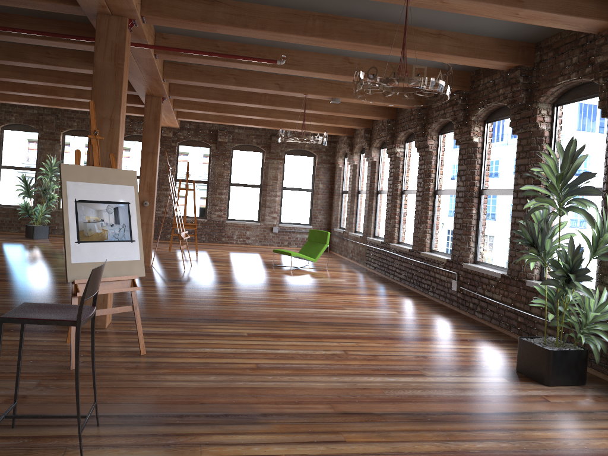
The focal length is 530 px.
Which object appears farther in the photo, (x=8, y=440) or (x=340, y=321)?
(x=340, y=321)

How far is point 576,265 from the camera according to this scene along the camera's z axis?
430 cm

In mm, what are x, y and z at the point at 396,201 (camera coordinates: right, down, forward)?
(1814, -41, 10271)

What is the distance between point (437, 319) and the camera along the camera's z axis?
679 cm

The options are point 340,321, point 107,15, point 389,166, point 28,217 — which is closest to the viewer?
point 107,15

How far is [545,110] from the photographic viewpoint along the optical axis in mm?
5927

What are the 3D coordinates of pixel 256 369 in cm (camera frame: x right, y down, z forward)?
(-39, 135, 431)

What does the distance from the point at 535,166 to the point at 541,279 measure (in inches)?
50.4

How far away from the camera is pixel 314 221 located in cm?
1507

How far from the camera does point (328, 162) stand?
1503 centimetres

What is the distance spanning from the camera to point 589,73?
5.14 m

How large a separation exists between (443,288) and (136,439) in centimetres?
582

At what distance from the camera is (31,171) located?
13739mm

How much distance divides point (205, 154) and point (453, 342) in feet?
33.9

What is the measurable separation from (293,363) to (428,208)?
4.99 m

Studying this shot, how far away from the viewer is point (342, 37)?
5591 millimetres

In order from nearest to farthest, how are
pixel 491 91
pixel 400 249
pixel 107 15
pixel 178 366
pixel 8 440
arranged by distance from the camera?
pixel 8 440, pixel 178 366, pixel 107 15, pixel 491 91, pixel 400 249

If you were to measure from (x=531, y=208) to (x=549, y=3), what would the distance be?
1.74 m

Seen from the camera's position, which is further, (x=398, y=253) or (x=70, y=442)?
(x=398, y=253)

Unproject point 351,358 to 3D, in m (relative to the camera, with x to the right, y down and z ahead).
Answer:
(0.44, 1.41, 4.80)

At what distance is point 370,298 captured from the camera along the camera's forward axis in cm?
790

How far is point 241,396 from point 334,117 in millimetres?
8630

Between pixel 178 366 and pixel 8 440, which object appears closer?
pixel 8 440
